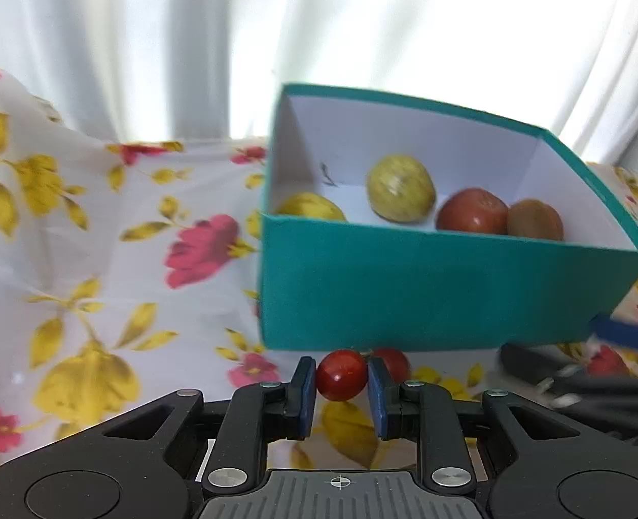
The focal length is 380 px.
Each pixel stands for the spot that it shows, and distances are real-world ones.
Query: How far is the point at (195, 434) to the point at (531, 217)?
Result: 28.7 centimetres
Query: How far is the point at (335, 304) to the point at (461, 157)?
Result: 25.7 centimetres
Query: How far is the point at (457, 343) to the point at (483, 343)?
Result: 2.3 centimetres
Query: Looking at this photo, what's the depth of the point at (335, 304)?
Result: 21.4 centimetres
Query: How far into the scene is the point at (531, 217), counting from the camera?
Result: 27.1 centimetres
